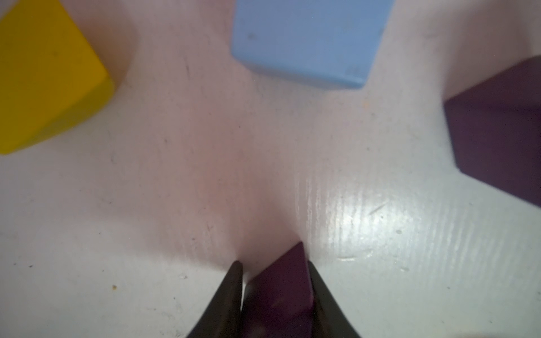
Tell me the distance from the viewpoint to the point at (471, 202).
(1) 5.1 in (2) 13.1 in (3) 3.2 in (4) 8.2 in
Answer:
3
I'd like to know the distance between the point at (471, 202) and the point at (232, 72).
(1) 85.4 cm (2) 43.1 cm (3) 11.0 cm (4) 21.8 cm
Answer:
3
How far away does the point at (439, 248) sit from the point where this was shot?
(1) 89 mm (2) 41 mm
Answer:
1
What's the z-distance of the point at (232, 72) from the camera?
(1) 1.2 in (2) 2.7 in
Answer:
2
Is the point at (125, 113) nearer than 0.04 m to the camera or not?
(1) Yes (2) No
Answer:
2
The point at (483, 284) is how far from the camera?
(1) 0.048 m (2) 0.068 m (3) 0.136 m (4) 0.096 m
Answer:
4
